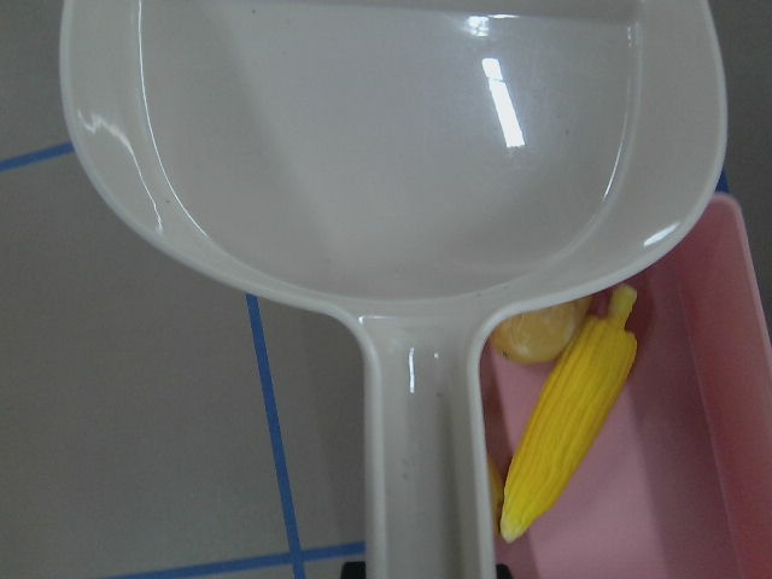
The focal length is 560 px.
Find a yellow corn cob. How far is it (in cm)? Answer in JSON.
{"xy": [591, 373], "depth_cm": 42.8}
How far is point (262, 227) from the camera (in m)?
0.197
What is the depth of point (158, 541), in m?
0.509
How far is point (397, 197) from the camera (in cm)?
20.8
